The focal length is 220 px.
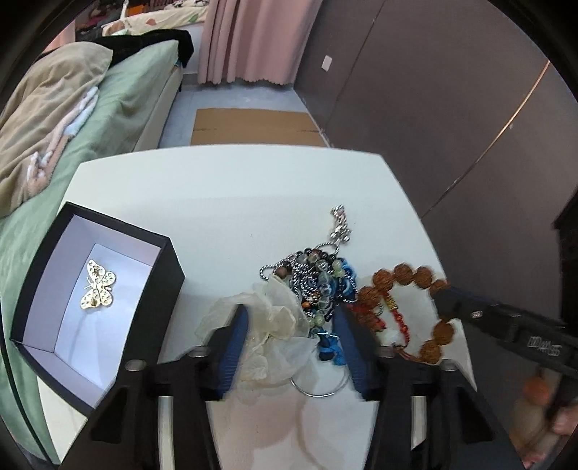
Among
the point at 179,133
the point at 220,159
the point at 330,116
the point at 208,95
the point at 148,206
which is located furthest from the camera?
the point at 208,95

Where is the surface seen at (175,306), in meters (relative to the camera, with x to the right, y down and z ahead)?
(-0.086, 0.040, 0.146)

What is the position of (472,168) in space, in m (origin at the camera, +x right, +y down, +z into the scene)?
(0.471, -0.215, 0.401)

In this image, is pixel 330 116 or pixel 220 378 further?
pixel 330 116

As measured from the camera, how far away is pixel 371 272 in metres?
0.200

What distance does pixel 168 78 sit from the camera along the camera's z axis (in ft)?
2.105

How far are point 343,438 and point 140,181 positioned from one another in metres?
0.300

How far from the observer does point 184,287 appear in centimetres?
15.4

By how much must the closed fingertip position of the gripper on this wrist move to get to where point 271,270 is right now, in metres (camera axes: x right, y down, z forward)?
(-0.015, -0.019, 0.049)

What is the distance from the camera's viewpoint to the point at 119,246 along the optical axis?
0.134 metres

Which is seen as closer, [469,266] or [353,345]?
[353,345]

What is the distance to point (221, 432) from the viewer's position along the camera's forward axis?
0.359ft

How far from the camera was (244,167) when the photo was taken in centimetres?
22.7

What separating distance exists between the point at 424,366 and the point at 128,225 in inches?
6.46

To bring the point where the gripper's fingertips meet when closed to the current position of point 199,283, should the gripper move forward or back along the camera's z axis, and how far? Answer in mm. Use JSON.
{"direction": "forward", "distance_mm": 29}

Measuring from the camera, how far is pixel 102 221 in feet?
0.353

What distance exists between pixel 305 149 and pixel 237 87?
146.0 centimetres

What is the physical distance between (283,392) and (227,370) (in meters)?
0.086

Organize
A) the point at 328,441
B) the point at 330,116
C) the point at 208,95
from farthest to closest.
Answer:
the point at 208,95, the point at 330,116, the point at 328,441

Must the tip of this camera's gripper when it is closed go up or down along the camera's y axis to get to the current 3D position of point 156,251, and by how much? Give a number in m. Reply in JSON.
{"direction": "up", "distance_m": 0.035}

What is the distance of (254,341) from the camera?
0.414 feet

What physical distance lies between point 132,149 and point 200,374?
1.913 feet

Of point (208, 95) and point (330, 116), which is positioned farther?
point (208, 95)

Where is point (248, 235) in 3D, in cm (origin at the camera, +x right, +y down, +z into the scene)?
(-3.6, -1.3, 18.9)

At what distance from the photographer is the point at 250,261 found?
17.8 centimetres

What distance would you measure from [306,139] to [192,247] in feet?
3.464

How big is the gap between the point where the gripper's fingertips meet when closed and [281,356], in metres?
0.035
